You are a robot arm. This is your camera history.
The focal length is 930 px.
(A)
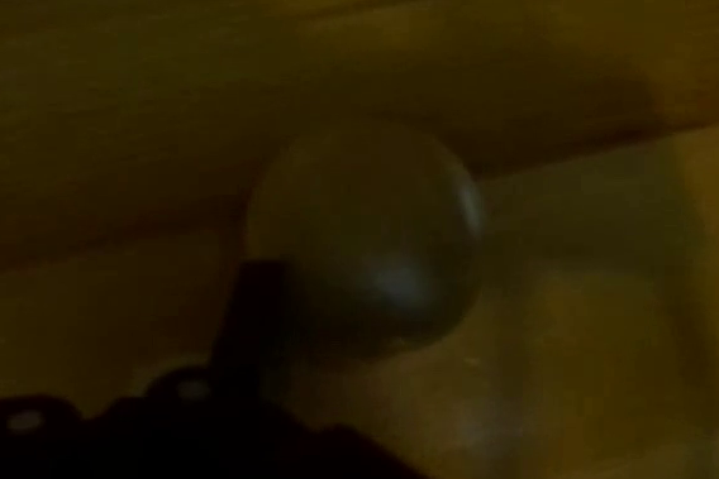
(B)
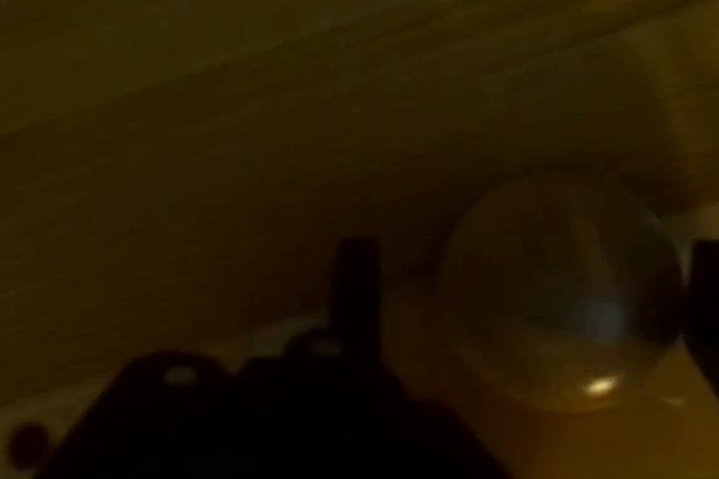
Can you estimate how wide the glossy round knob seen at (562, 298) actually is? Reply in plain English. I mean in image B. Approximately 4.6 cm.
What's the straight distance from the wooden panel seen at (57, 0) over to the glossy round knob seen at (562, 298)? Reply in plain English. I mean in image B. Just about 27.4 cm.
